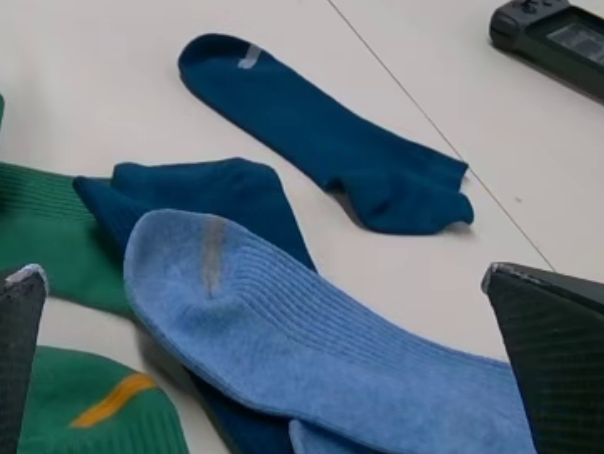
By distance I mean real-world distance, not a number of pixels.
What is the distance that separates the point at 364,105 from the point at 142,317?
266 millimetres

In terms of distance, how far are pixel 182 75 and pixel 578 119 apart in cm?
31.2

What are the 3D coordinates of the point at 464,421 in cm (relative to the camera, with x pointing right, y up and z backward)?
(5.9, -7.1, -24.9)

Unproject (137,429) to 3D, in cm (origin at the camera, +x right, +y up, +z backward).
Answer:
(-5.5, -6.8, -21.4)

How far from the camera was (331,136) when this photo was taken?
40.6 centimetres

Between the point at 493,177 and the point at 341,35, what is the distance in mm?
189

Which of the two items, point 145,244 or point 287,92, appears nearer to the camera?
point 145,244

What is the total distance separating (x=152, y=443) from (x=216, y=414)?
0.028 meters

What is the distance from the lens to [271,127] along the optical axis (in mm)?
397

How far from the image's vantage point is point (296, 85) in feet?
1.455

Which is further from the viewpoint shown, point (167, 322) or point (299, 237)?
point (299, 237)

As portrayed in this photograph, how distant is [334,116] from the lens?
0.425 m

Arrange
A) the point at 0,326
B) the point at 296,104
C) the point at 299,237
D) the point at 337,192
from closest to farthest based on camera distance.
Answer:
the point at 0,326
the point at 299,237
the point at 337,192
the point at 296,104

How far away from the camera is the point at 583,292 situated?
3.36 inches

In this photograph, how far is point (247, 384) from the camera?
9.12 inches

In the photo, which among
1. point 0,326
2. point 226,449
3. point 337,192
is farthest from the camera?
point 337,192

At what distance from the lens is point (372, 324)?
0.904ft

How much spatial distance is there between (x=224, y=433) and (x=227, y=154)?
0.179 metres

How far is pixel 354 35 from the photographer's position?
1.790 feet

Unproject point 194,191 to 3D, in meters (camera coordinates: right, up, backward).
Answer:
(-0.053, 0.017, -0.311)

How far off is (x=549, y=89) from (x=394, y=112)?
0.597 feet

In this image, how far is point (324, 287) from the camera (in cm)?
28.1

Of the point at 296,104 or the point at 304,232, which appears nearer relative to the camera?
the point at 304,232
